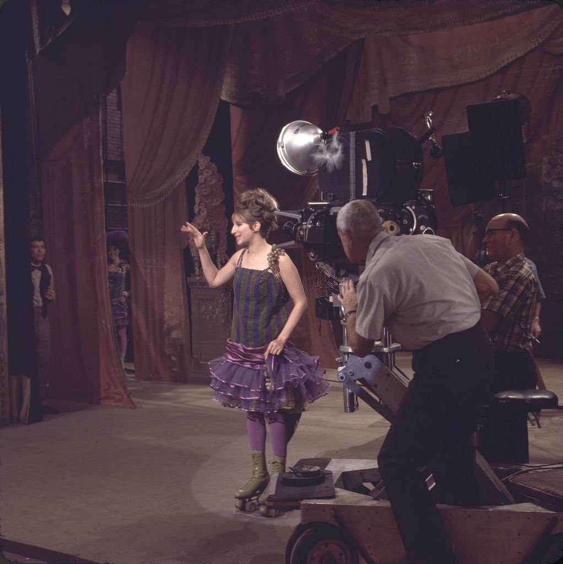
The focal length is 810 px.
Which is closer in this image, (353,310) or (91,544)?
(353,310)

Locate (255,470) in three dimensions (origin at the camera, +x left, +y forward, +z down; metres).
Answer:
(0.13, 3.92, 0.91)

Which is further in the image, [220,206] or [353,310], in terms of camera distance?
[220,206]

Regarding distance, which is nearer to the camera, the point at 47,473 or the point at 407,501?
the point at 407,501

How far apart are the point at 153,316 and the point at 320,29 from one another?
10.3 feet

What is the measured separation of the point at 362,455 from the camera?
15.8 ft

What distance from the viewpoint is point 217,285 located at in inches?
161

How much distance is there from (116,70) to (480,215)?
3.58 m

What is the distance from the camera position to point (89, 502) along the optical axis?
13.3ft

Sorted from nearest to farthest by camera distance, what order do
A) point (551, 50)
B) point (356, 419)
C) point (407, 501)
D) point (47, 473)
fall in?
point (407, 501) → point (47, 473) → point (356, 419) → point (551, 50)

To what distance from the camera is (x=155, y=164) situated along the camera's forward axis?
7707 mm

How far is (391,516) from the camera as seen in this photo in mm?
2969

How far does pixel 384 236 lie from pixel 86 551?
180cm

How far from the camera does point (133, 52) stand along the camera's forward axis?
7641 mm

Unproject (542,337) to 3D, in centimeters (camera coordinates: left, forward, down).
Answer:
(-305, 948, 65)

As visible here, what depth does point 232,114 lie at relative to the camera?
27.5 ft

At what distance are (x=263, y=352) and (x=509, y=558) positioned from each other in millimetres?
1469

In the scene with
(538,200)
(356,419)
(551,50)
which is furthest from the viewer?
(538,200)

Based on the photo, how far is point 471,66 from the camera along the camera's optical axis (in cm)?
791

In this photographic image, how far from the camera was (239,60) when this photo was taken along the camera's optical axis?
26.1 feet

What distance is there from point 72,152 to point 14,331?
1.62m

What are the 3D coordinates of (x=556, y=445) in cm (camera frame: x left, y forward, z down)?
(-169, 500, 101)

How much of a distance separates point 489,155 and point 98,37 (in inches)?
147
